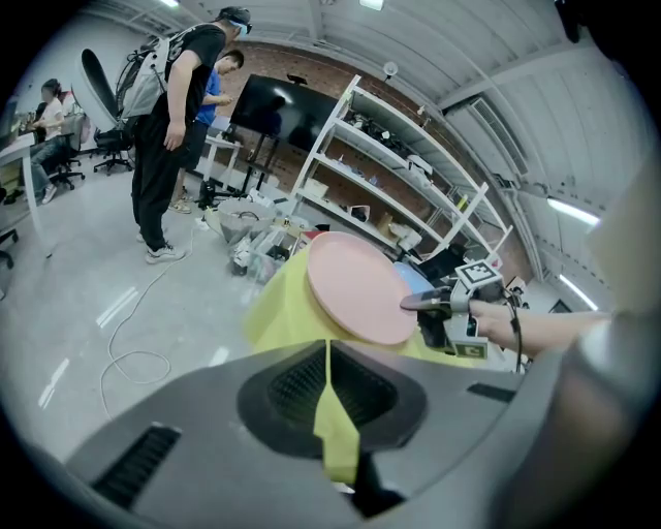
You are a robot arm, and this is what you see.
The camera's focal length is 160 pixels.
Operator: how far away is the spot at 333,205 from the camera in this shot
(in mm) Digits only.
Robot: 1756
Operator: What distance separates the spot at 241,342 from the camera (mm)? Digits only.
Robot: 736
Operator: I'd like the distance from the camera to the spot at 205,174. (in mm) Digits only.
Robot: 1492
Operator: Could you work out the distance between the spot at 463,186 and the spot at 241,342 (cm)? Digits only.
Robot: 301.8
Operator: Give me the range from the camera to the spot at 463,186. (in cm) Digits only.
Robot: 168.2
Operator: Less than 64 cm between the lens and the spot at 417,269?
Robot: no
